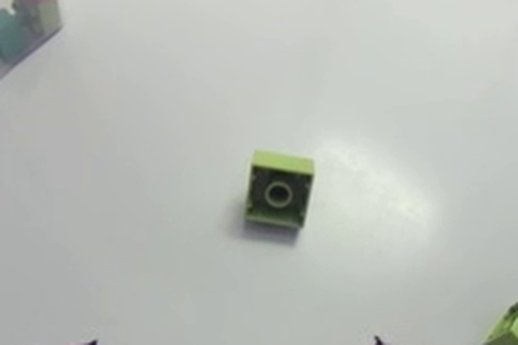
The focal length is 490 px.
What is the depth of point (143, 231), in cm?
26.1
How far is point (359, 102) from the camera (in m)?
0.30
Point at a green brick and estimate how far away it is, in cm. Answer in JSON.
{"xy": [281, 171], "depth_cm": 24.2}
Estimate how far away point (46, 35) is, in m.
0.33
